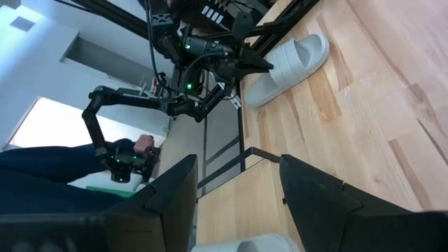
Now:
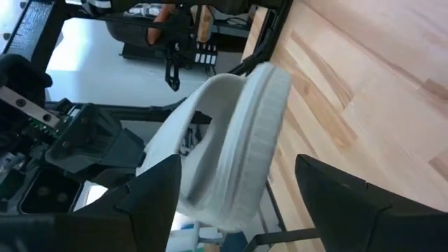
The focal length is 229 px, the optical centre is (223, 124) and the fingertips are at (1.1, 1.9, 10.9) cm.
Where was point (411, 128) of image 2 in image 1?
[387, 116]
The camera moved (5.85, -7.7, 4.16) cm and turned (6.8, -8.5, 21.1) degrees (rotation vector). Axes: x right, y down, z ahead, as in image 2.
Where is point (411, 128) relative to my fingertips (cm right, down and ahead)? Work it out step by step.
In image 1: (387, 116)
Lens distortion: small
With the camera's turn undone = (387, 116) rotated by (-6.8, 8.5, -21.1) degrees = (430, 71)
Parallax in y = 71 - 128 = -57 px
Pixels from centre = 71 - 124 = -53 px
Depth = (focal length × move down - pixels from centre × move ahead) / parallax = (229 × (-7.7) - (-53) × 4.16) / (-57) = (-1763.3 - (-220.48)) / (-57) = -1542.82 / (-57) = 27.1 cm
Right of the camera ≈ 22.7 cm
Down from the camera ≈ 0.5 cm
From the fingertips = (right, down, depth) - fingertips = (22.7, 0.5, 27.1) - (1.1, 1.9, 10.9) = (21.6, -1.4, 16.2) cm
Between the fingers? no
